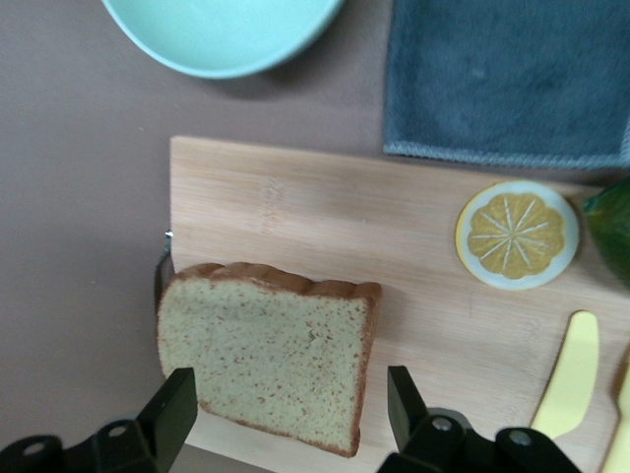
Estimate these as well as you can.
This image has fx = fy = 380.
My fingers vs the green bowl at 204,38: how far apart, left to right?
1. left by 5 cm 2. right by 5 cm
Answer: 1
How far in the gripper's pointing direction does the slice at 277,342 lie beyond the fingertips?
1. 7 cm 2. 13 cm
Answer: 1
Gripper-frame vertical error to the green bowl?
1. down by 16 cm 2. up by 16 cm
Answer: 2
In the approach direction, what's the distance between the fingertips and the green bowl?
1. 3 cm 2. 6 cm
Answer: 2
Is the slice at 277,342 rightward of where the gripper currently is?
1. Yes 2. No
Answer: 2
